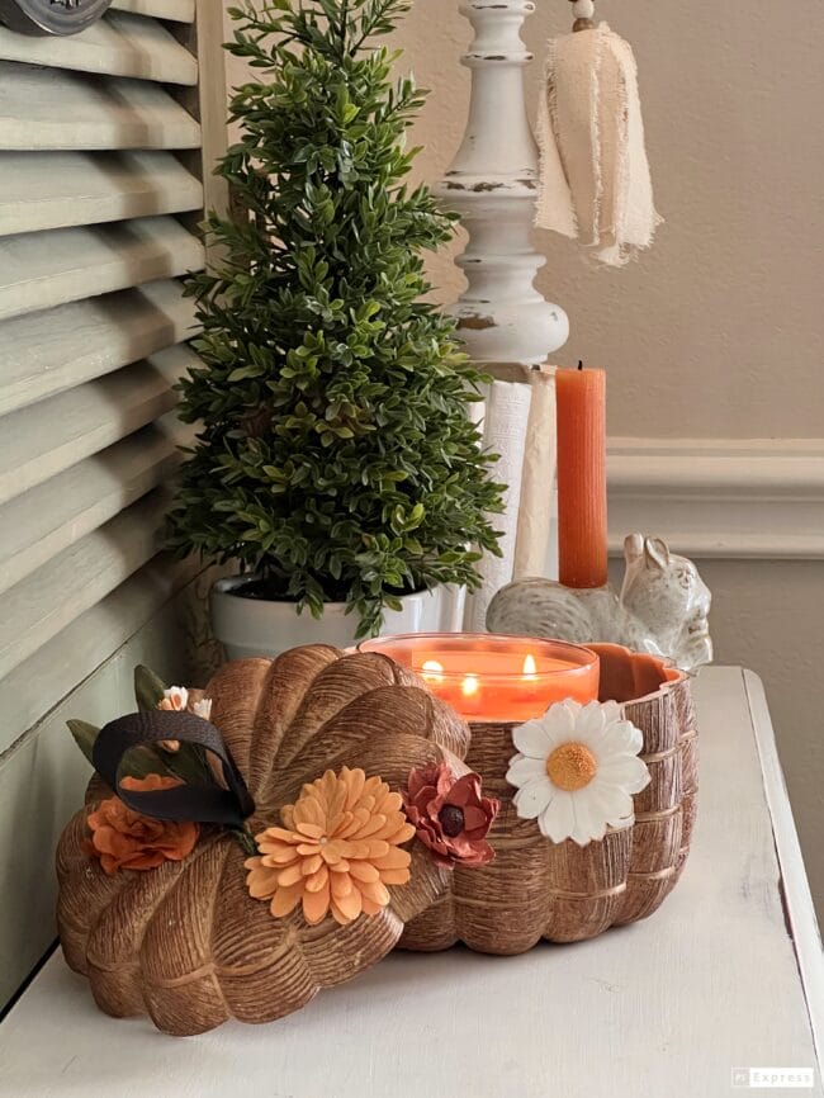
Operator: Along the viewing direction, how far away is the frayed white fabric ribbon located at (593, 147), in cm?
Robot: 118.2 cm
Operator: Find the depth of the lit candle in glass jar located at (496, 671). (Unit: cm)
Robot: 97.3 cm
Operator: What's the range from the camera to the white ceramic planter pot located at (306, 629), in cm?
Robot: 103.8 cm
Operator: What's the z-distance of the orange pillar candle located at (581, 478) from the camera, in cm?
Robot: 109.5 cm
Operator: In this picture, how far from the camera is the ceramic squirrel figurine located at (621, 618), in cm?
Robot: 107.7 cm
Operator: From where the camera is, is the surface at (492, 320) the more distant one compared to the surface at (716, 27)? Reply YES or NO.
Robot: NO
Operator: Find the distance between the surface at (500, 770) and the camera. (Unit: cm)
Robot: 86.8 cm
